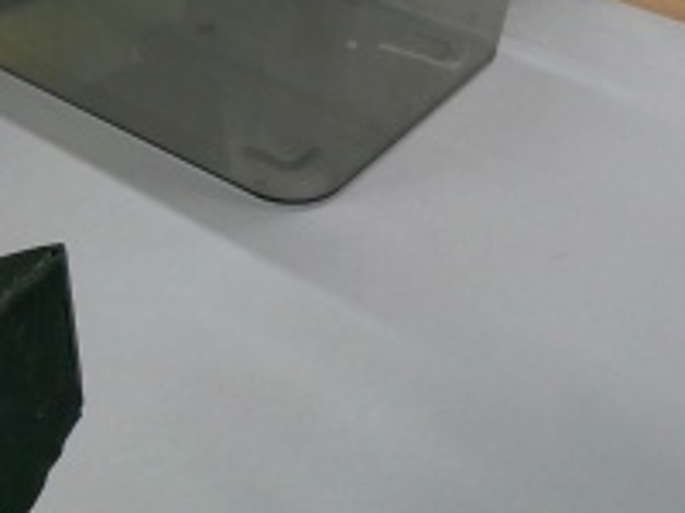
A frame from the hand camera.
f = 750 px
[request] Tell me how far into the scene the box at 200,8 sits, measured from the camera. I need it in cm. Format: JSON
[reply] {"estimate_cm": 21}
[request] Camera distance of point 440,295 (cm)? Format: JSON
[reply] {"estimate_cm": 22}
[request] How far does point 614,138 sit from the box at 200,8 (cm)? Format: JSON
[reply] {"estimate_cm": 17}
[request] Of point 59,230 and point 679,466, which lies nearer to the camera? Format: JSON
[reply] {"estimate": "point 679,466"}
[request] More than 30 centimetres between the camera and point 238,432? Format: JSON
[reply] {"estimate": false}
[request] Point 238,432 and point 440,295: distance (cm)? Format: JSON
[reply] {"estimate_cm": 7}
